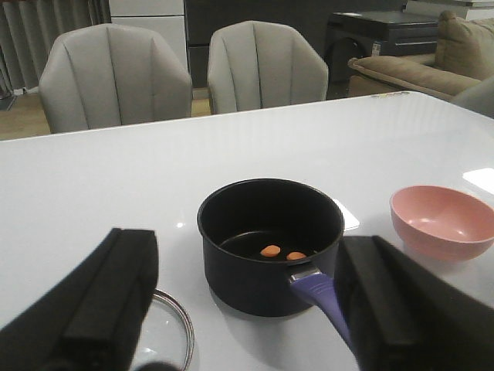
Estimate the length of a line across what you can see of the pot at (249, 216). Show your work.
Actual size ~ 17.3 cm
Edges: (268, 179), (275, 316)
Apparent size = sqrt((275 - 268)**2 + (316 - 179)**2) = 137 px
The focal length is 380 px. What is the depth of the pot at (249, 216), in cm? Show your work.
Depth = focal length * actual size / apparent size = 380 * 17.3 / 137 = 48.0 cm
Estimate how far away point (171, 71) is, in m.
1.307
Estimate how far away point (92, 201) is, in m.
0.625
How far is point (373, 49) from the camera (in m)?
2.083
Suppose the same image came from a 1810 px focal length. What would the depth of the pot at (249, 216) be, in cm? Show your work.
Depth = focal length * actual size / apparent size = 1810 * 17.3 / 137 = 228.6 cm
